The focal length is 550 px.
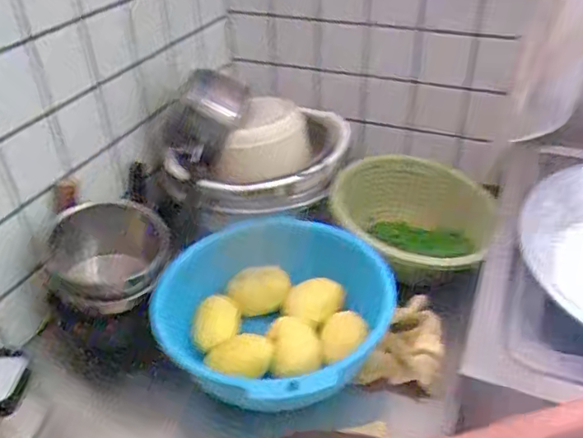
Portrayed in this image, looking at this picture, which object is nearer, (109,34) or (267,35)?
(109,34)

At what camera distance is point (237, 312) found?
0.821 meters

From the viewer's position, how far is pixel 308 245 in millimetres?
847

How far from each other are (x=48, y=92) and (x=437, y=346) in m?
0.641

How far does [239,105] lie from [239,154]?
84 millimetres

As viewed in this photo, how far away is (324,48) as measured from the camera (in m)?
1.078

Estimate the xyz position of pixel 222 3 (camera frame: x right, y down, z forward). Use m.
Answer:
(-0.138, -0.433, 1.107)

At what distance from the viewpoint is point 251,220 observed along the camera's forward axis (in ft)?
2.876

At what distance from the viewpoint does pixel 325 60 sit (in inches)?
44.95

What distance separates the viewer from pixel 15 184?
29.77 inches

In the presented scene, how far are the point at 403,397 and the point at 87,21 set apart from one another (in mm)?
698

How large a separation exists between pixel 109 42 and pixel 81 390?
528 millimetres

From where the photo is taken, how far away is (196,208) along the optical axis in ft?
3.072

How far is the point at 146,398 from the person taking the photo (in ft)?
2.671

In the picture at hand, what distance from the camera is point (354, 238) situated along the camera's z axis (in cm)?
83.2

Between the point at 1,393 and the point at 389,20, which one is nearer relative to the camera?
the point at 1,393

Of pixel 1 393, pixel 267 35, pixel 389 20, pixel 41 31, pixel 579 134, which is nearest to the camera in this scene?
pixel 1 393

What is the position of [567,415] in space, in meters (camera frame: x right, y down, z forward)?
(0.184, 0.131, 0.366)

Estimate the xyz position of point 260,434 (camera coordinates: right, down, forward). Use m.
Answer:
(-0.045, 0.314, 0.804)

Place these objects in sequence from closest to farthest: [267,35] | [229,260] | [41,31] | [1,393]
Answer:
[1,393]
[41,31]
[229,260]
[267,35]

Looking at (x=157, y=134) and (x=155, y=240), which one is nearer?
(x=155, y=240)

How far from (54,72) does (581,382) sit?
76.6 centimetres

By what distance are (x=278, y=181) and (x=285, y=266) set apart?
0.140 meters
